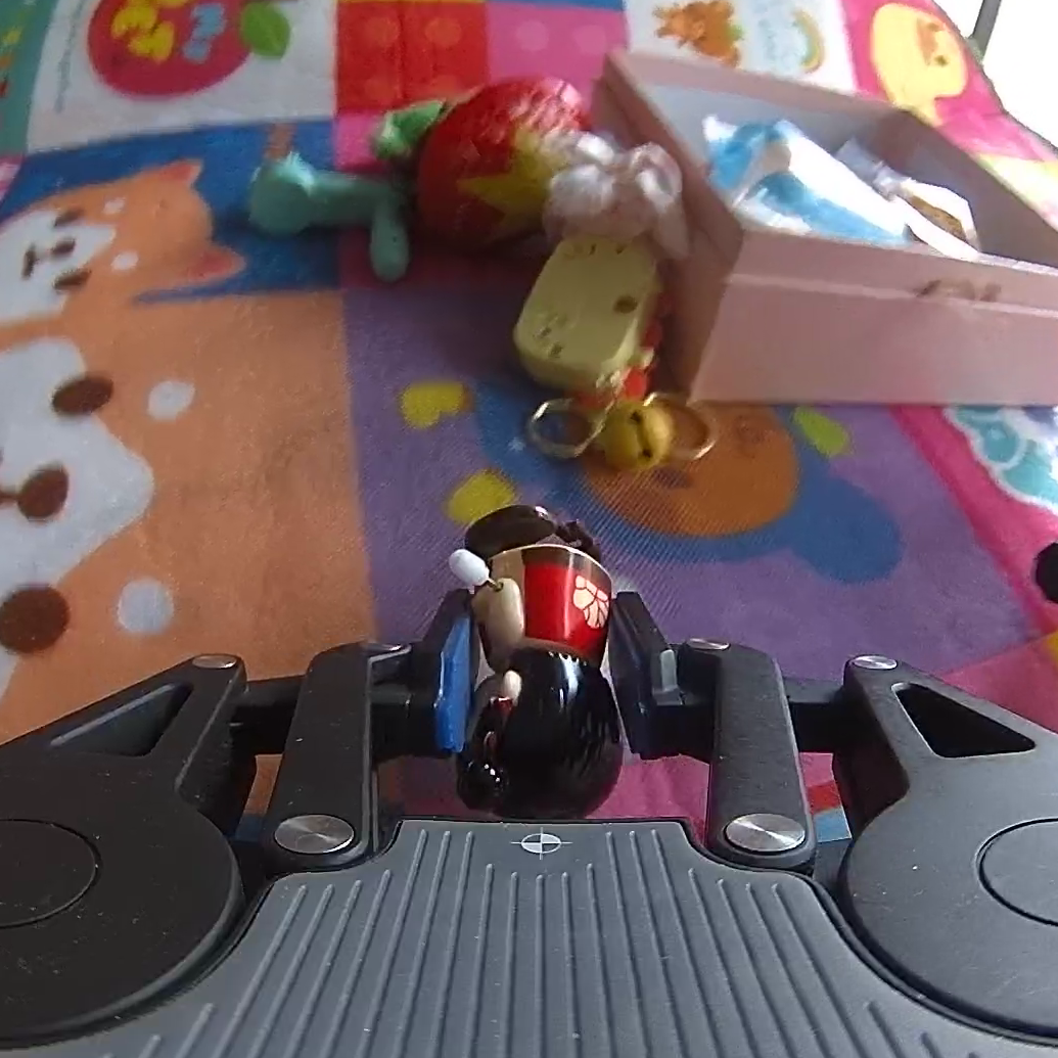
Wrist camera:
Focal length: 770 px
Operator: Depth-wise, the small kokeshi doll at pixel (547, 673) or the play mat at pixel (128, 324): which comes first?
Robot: small kokeshi doll
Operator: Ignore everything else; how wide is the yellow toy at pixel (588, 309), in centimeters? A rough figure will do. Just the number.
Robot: 4
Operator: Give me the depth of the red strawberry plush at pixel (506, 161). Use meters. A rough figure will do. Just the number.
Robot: 0.27
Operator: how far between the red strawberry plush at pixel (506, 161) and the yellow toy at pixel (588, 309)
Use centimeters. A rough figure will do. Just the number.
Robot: 7
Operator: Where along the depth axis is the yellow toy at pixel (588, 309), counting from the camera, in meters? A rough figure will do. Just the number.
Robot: 0.25
